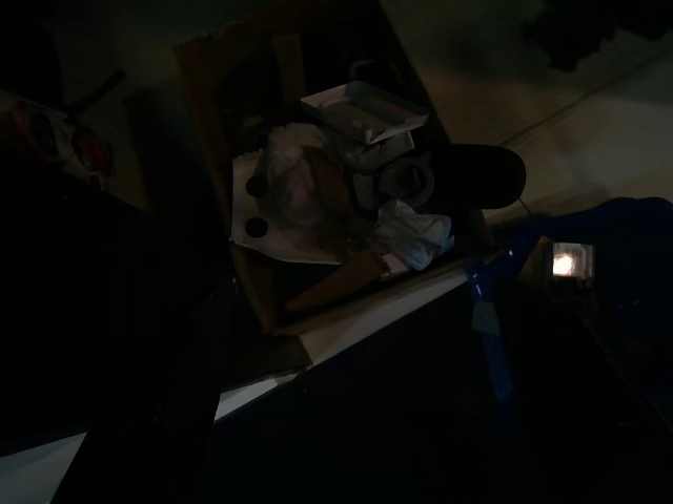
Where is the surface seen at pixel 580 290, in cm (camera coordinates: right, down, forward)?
(32.2, 4.8, 54.9)

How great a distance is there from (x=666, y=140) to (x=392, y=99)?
16.29 inches

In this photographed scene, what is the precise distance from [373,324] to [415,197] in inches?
9.29

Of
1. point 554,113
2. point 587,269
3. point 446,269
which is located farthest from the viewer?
point 554,113

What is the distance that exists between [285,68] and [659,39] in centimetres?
57.0

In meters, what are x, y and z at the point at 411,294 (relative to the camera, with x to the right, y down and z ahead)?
(0.114, 0.061, 0.633)

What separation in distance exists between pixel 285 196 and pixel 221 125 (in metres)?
0.224

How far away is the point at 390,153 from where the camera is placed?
512mm

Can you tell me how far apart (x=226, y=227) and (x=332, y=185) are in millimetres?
137

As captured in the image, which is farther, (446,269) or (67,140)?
(67,140)

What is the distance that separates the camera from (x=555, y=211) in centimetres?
62.3

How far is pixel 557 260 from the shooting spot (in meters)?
0.573

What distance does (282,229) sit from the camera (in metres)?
0.522

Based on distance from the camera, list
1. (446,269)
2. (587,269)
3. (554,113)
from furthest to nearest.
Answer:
(554,113) > (587,269) > (446,269)

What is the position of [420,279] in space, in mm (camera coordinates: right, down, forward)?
(98, 30, 487)

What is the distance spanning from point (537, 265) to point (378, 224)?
10.63 inches

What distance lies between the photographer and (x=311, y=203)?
48.3 centimetres

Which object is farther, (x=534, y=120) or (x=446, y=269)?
(x=534, y=120)

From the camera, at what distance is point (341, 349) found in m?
0.643

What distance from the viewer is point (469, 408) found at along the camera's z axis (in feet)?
1.950

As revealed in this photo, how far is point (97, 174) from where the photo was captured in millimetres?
672

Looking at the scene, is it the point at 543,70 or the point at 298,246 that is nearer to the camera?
the point at 298,246

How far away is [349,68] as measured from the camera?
0.616 metres
